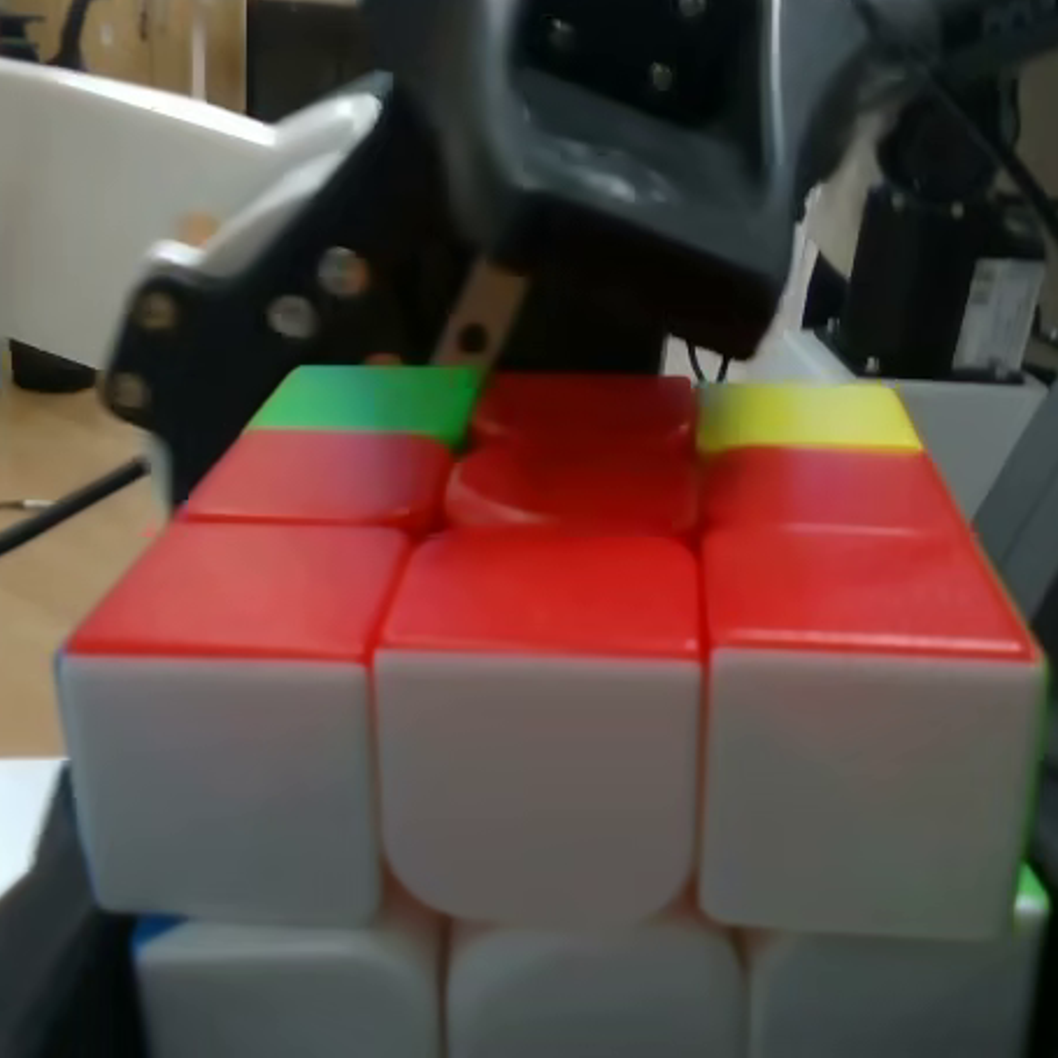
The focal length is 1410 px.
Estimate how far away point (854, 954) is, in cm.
8.2
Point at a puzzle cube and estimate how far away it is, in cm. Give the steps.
Position in the image: (654, 989)
Opposite edges: (447, 983), (742, 983)
Size in the image = 742 - 447 = 295 px
Physical size ≈ 1.7 cm
Distance from the camera = focal length * physical size / size in the image = 1410 * 1.7 / 295 = 8.1 cm
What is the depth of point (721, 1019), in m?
0.08
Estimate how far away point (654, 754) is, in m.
0.07
